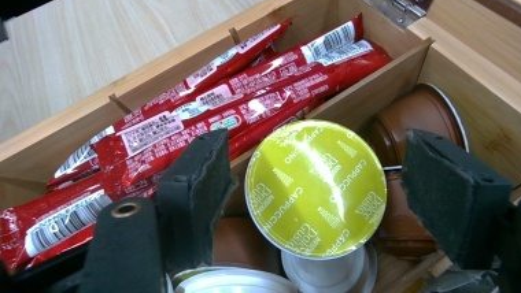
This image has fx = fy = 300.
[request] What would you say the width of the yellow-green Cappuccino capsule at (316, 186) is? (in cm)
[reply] Approximately 5.2 cm
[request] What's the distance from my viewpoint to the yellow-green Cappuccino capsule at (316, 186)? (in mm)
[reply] Approximately 110 mm
